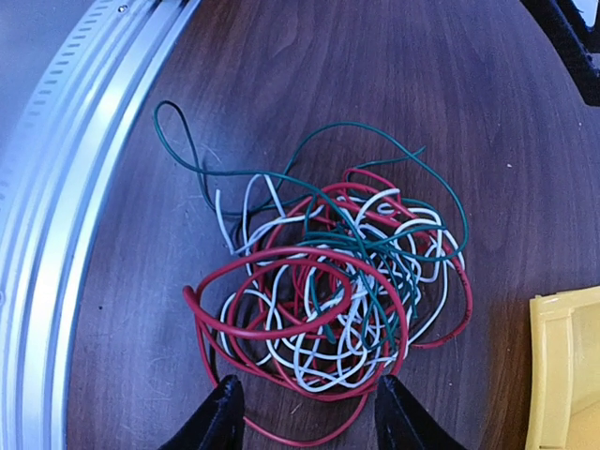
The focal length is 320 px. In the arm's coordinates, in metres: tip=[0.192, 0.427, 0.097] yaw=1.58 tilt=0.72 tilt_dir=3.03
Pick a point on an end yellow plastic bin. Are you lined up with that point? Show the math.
End yellow plastic bin: at (565, 318)
Going straight down, the gripper lands at: (296, 364)
Offset right in the picture ≈ 0.166 m
Offset up in the picture ≈ 0.008 m
Picture right, in the arm's axes = (cos(yaw), sin(yaw)) = (cos(1.58), sin(1.58)) = (-0.009, 1.000)
Picture up, in the arm's axes = (-sin(yaw), cos(yaw)) = (-1.000, -0.009)
Move = offset right × picture right + offset up × picture up = 0.166 × (-0.009, 1.000) + 0.008 × (-1.000, -0.009) = (-0.009, 0.166) m
Target = tip + move = (0.192, 0.427) + (-0.009, 0.166) = (0.183, 0.593) m
Distance to move = √((-0.009)² + 0.166²) = 0.166 m
Lined up (within 0.02 m)? 0.166 ≥ 0.02, so no
